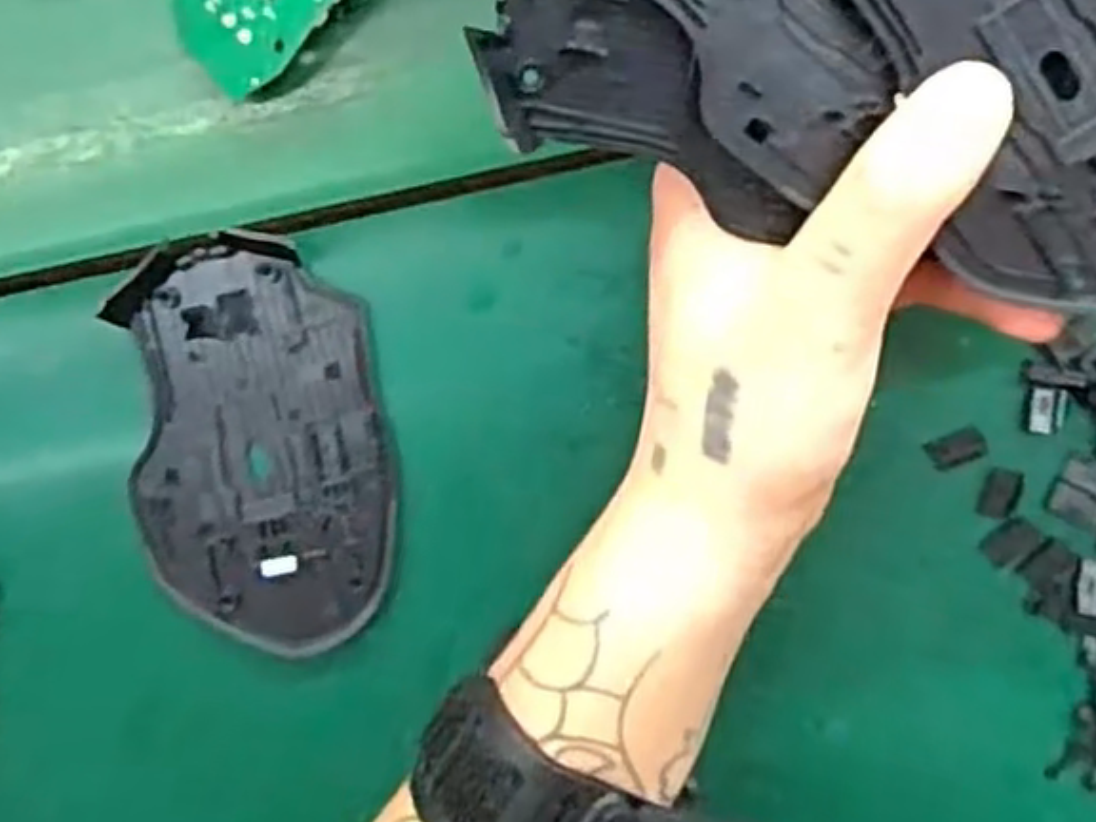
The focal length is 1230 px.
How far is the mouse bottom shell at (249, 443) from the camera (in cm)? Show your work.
Edges: (224, 230), (292, 658)
Real size ≈ 12.3 cm
Size in pixels = √((292 - 224)² + (658 - 230)²) = 433 px
Distance from the camera = focal length · real size / size in pixels = 1230 · 12.3 / 433 = 34.9 cm
